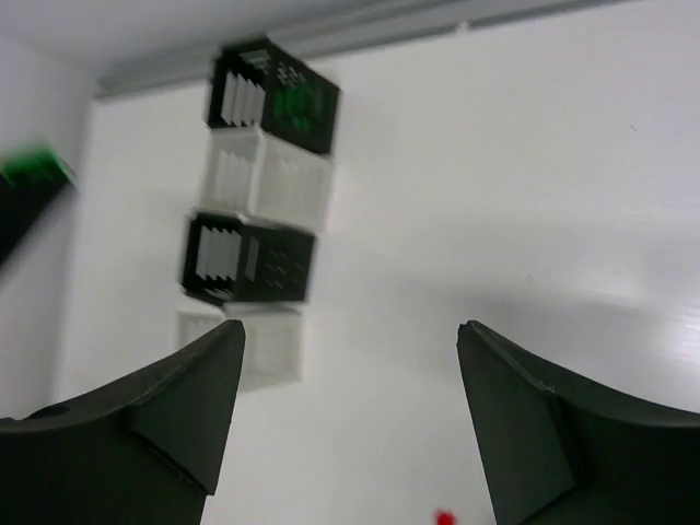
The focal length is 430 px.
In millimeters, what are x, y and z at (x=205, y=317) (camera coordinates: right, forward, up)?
(-148, 416, -48)

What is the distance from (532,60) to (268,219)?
26.4 centimetres

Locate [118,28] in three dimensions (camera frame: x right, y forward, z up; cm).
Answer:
(-34.2, 60.7, 34.1)

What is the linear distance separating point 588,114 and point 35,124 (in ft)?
3.065

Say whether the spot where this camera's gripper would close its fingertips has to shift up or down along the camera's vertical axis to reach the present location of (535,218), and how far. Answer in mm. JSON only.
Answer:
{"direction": "up", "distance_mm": 61}

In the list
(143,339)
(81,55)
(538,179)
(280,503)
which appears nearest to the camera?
(538,179)

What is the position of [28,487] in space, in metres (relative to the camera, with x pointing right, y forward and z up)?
(-0.041, 0.053, -0.028)

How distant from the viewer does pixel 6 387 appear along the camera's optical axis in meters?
0.827

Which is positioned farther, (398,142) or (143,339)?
(143,339)

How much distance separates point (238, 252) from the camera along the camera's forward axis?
38.2cm

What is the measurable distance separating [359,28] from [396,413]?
413mm

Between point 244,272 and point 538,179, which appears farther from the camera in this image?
point 244,272

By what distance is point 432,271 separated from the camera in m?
0.392

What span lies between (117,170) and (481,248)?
2.205 feet

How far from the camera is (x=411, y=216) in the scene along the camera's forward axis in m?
0.409

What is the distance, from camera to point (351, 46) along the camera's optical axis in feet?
1.569

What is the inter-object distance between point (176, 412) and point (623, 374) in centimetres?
31.2

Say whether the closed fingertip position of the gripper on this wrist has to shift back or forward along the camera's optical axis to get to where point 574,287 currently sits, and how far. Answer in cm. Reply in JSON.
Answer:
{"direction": "forward", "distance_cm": 17.5}

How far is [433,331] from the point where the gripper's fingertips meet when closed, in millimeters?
251

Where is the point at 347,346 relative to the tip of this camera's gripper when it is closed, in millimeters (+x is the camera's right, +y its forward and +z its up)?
(-8, 292, -58)

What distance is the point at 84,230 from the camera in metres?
0.809

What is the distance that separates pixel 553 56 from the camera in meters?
0.345

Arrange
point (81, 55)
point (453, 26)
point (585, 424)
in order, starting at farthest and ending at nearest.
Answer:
1. point (81, 55)
2. point (453, 26)
3. point (585, 424)

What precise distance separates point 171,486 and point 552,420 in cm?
7.9

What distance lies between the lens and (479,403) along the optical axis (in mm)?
126

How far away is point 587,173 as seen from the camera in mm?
324

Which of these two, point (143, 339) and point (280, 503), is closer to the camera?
point (280, 503)
